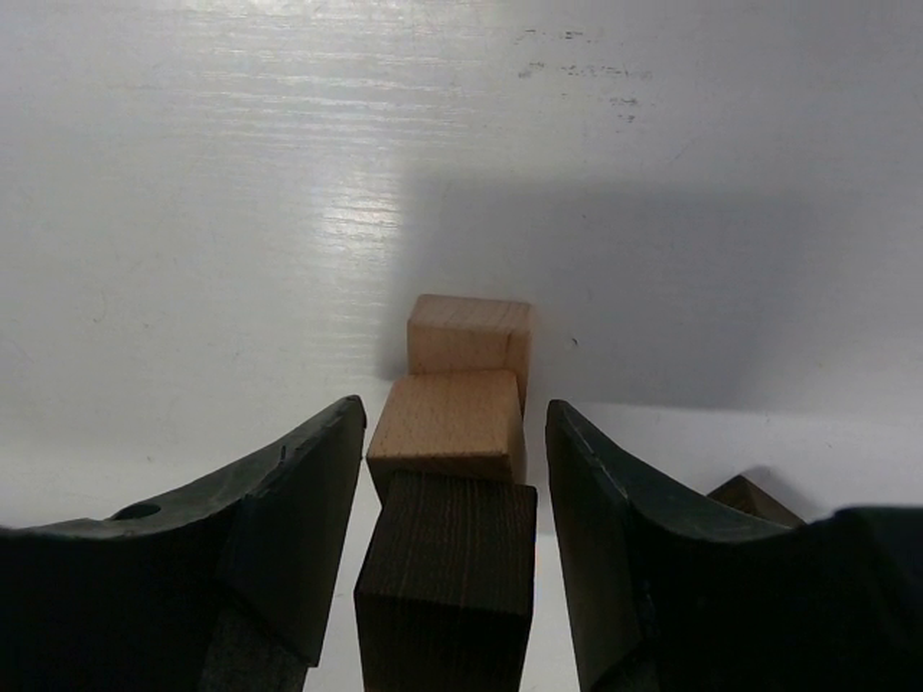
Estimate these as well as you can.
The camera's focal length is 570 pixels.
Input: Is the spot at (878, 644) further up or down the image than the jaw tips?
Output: In the image, the spot at (878, 644) appears further down.
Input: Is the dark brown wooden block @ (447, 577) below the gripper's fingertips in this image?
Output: Yes.
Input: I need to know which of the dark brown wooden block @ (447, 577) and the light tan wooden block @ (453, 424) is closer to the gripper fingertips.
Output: My pick is the light tan wooden block.
